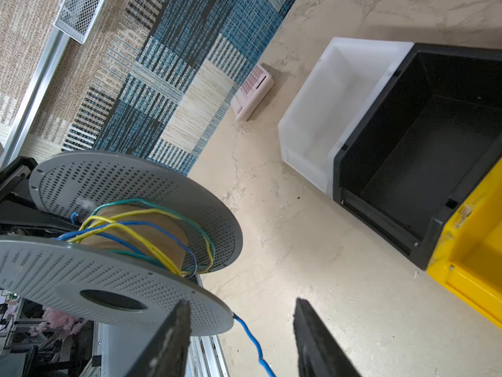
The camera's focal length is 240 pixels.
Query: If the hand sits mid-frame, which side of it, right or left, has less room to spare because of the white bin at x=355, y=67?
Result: right
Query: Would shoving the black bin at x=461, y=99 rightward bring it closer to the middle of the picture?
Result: no
